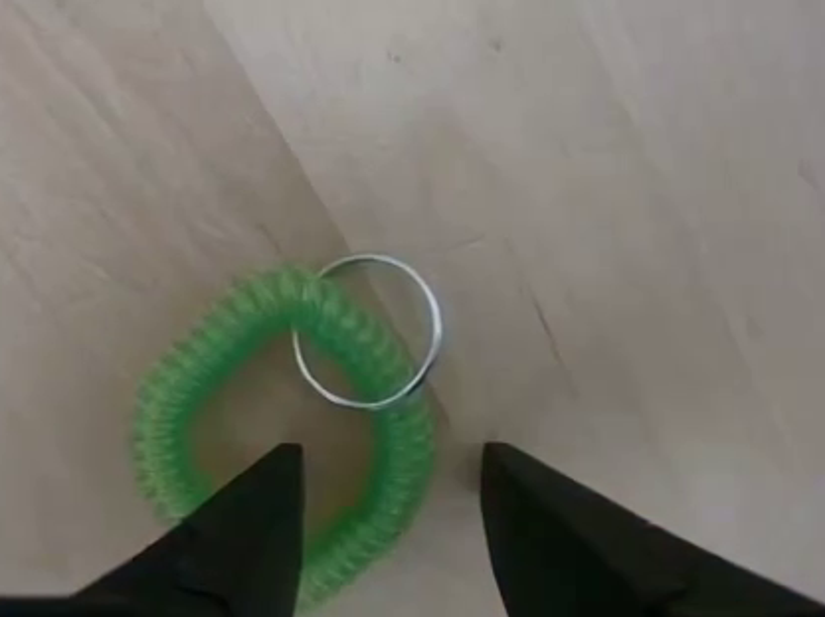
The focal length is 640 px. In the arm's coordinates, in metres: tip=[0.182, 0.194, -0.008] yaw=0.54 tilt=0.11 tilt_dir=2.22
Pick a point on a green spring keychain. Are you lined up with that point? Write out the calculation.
Green spring keychain: pixel (208, 440)
Where the gripper would land: (386, 467)
Offset right in the image ≈ -0.029 m
Offset up in the image ≈ 0.007 m
Image right, in the arm's axes = (cos(yaw), sin(yaw)) = (cos(0.54), sin(0.54)) = (0.858, 0.514)
Image up, in the arm's axes = (-sin(yaw), cos(yaw)) = (-0.514, 0.858)
Move = offset right × image right + offset up × image up = -0.029 × (0.858, 0.514) + 0.007 × (-0.514, 0.858) = (-0.028, -0.009) m
Goal = tip + move = (0.182, 0.194) + (-0.028, -0.009) = (0.154, 0.185) m
Length of the move = √((-0.028)² + (-0.009)²) = 0.029 m
Lined up (within 0.02 m)? 0.029 ≥ 0.02, so no
